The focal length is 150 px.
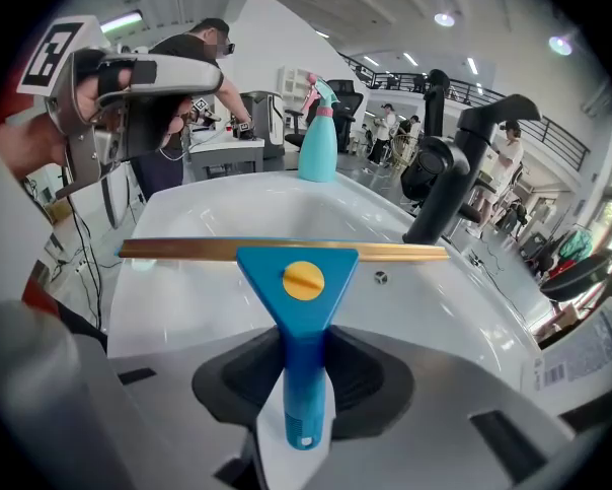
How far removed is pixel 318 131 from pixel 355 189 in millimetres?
139

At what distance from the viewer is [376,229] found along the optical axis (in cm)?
21.6

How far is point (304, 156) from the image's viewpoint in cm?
30.8

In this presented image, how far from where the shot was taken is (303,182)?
306 millimetres

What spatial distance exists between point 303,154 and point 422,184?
2.869 ft

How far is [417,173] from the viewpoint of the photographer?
783 millimetres

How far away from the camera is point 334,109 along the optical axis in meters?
1.354

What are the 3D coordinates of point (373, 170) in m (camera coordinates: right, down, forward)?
(1.424, -1.575, 2.938)

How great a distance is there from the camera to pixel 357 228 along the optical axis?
219 mm

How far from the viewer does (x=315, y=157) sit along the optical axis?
296 mm

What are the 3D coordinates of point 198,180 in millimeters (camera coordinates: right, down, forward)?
(-640, -391, 767)

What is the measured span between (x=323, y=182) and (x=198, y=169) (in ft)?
2.700

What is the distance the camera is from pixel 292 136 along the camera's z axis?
1327mm

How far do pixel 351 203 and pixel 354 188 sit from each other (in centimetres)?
7.4

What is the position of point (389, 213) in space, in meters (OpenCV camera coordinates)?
(0.148, -0.056, 0.250)

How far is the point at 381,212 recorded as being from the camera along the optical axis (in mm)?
249
